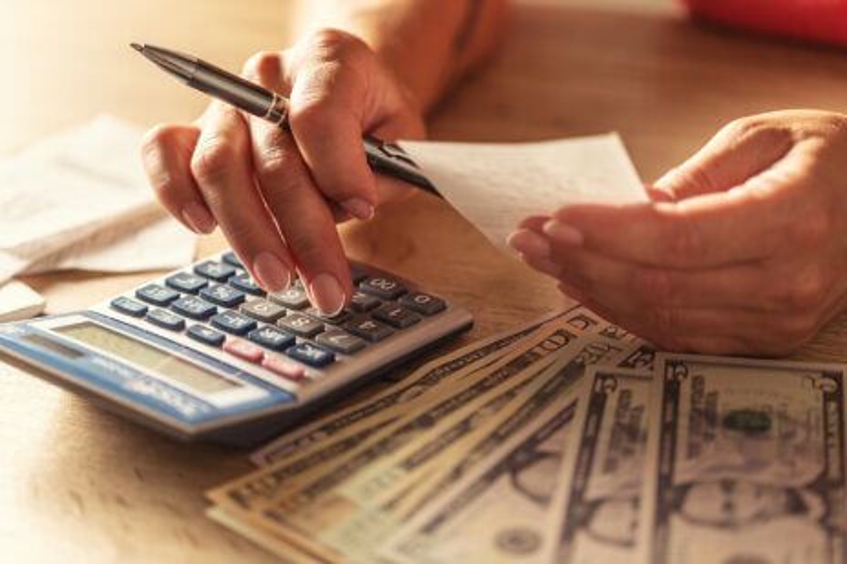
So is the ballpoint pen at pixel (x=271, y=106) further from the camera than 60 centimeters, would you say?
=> yes
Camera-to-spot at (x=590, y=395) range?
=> It's about 69.7 centimeters away.
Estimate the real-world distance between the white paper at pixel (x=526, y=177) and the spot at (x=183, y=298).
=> Roughly 13.9 centimeters.
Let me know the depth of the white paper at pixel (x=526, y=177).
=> I'd estimate 71.7 centimeters.
